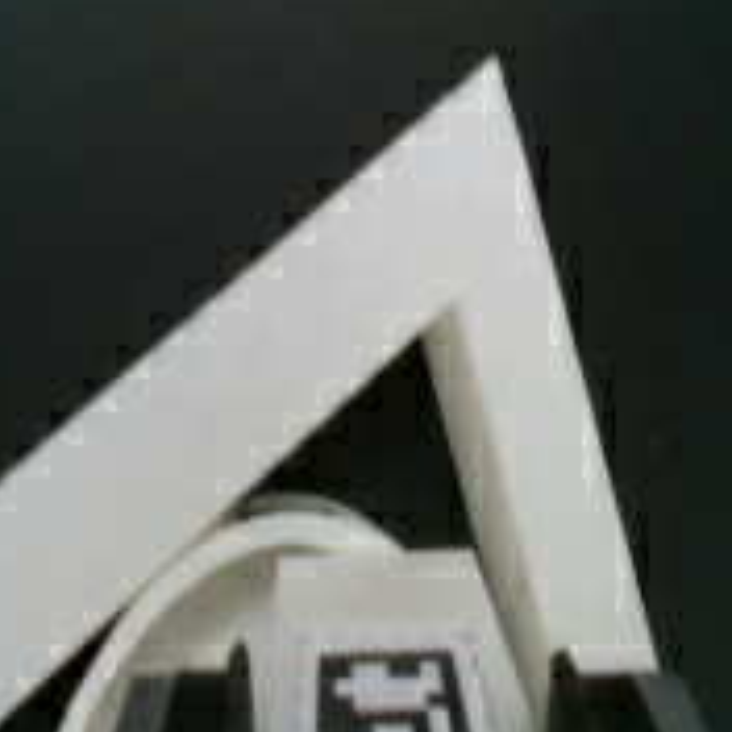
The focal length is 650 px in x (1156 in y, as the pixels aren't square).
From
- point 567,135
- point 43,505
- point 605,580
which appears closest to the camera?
point 43,505

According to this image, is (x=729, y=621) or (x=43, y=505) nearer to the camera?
(x=43, y=505)

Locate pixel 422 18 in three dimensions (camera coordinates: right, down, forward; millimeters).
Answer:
(13, -46, 155)

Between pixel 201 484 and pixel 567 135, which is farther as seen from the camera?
pixel 567 135

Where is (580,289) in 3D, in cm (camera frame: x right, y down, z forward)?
(5.4, -1.1, 16.6)

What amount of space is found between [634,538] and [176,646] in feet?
0.382

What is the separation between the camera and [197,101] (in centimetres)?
14.4

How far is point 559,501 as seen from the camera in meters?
0.133

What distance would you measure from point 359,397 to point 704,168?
9.8 centimetres

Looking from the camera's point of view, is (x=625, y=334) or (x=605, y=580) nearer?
(x=605, y=580)

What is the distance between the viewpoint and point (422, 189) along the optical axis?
0.125m

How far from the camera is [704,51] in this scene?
17.3cm

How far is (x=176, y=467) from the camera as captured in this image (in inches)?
4.54

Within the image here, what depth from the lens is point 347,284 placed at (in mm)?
122

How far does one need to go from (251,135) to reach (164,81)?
0.020m

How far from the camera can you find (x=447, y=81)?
0.157 meters

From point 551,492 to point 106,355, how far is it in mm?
95

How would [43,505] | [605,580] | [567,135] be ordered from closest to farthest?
1. [43,505]
2. [605,580]
3. [567,135]

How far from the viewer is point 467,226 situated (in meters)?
0.128

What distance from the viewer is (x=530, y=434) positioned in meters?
0.131

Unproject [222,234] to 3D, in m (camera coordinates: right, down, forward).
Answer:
(-0.032, -0.016, 0.146)
